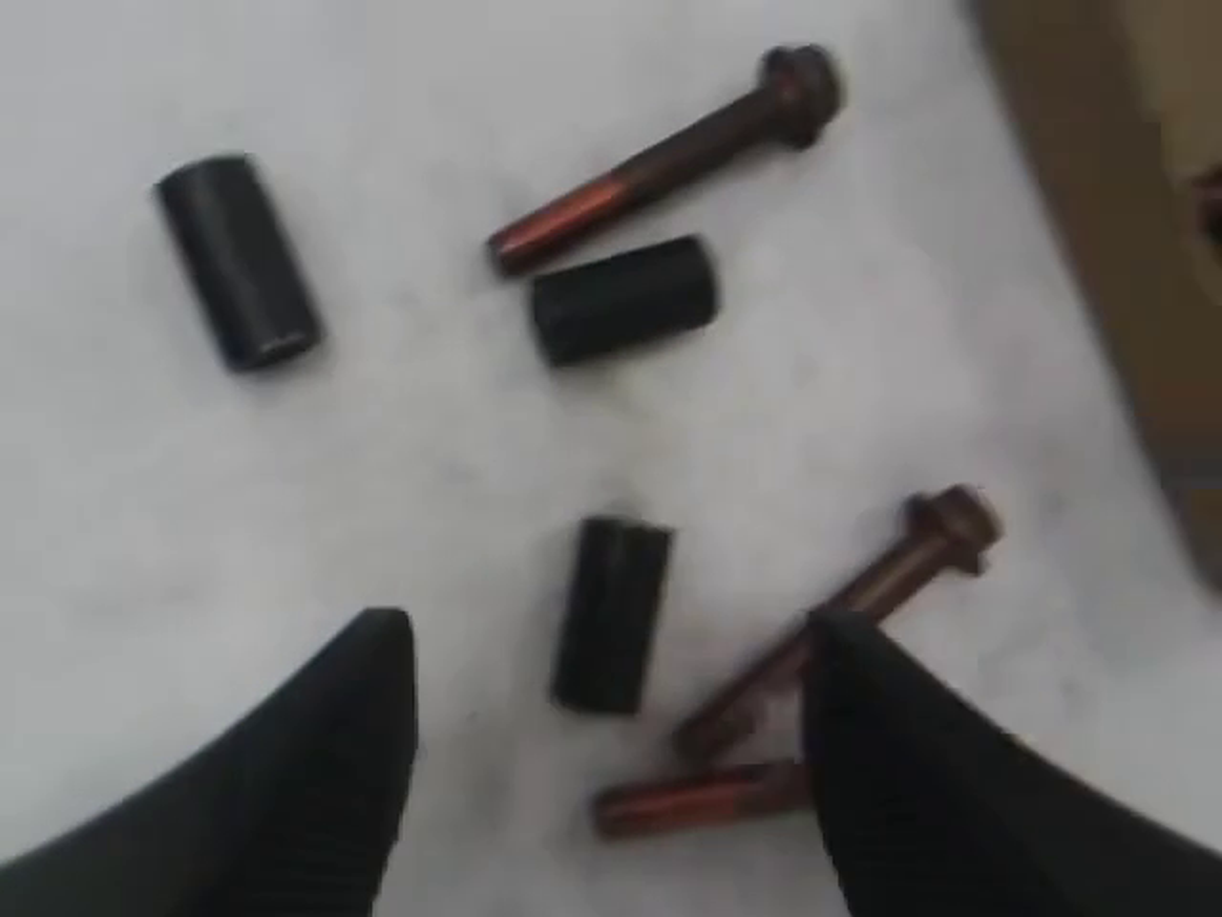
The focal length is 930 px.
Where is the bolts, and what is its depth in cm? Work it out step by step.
Location: (657, 163)
Edges: (532, 269), (837, 68)
Span in pixels = √((837 - 532)² + (269 - 68)²) = 365 px
Physical span ≈ 7.1 cm
Distance = focal length · physical span / span in pixels = 930 · 7.1 / 365 = 18.1 cm
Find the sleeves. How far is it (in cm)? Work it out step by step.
Location: (615, 610)
Edges: (592, 712), (629, 519)
Span in pixels = √((629 - 592)² + (712 - 519)²) = 197 px
Physical span ≈ 3.6 cm
Distance = focal length · physical span / span in pixels = 930 · 3.6 / 197 = 17.0 cm
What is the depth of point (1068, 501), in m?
0.206
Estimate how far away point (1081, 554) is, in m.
0.206
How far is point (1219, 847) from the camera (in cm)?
21.1
